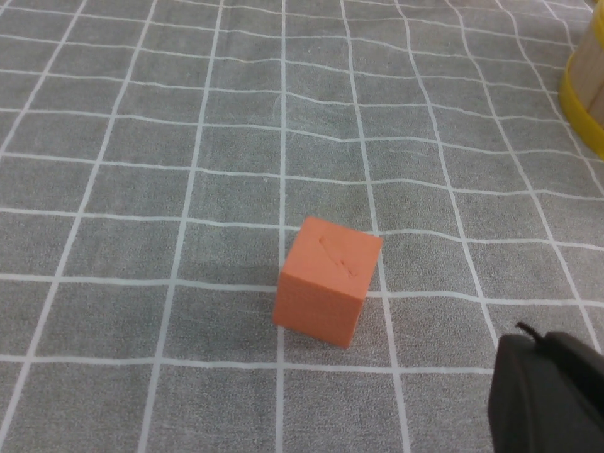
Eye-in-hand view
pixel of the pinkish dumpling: Not found.
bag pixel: Not in frame.
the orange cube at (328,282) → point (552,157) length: 20.8 centimetres.
